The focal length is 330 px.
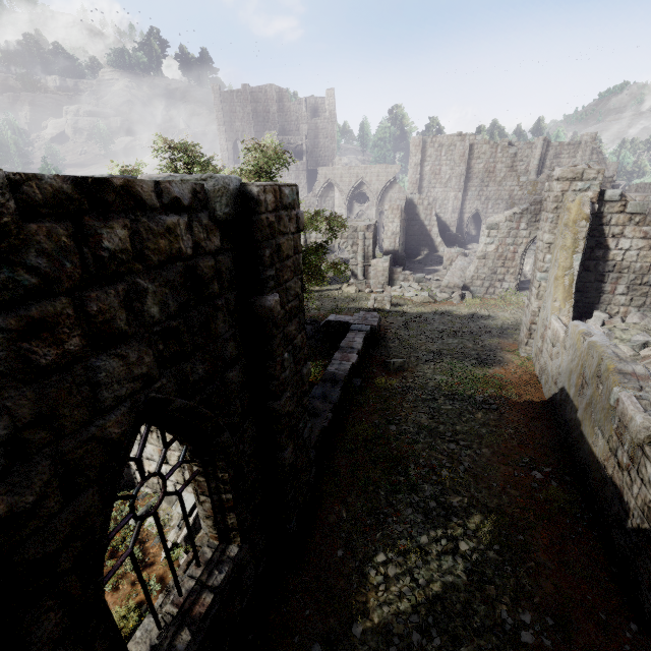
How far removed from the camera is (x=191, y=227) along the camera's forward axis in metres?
3.27

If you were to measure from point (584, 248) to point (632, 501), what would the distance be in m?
8.62

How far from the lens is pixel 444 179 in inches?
1495

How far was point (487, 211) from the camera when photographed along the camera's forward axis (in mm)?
37688

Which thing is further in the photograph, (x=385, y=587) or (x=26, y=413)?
(x=385, y=587)

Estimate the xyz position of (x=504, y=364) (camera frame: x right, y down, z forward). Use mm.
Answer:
(7267, 1594, 13250)

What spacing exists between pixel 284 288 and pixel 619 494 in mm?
7320

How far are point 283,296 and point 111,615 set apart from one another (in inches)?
151

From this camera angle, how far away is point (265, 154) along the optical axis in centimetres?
960

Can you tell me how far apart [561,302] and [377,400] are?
738 centimetres

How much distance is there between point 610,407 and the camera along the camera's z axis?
22.1 ft

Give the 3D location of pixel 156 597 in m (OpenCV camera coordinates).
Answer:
(-2.94, 4.72, 5.65)

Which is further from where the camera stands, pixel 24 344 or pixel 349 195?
pixel 349 195

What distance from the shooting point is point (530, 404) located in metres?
10.7

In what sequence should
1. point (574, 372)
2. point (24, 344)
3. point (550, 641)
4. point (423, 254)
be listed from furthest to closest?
point (423, 254) → point (574, 372) → point (550, 641) → point (24, 344)

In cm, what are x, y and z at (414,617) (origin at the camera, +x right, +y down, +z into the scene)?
(144, 474, 527)

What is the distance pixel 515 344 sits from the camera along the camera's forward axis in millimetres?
15117

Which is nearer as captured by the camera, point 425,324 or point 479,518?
point 479,518

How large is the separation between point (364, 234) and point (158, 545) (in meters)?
21.2

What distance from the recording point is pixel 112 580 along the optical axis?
587 cm

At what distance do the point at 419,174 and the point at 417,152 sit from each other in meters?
2.39

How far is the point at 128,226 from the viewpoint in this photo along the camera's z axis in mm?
2590

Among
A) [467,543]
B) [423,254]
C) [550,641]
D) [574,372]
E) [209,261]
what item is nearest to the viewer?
[209,261]
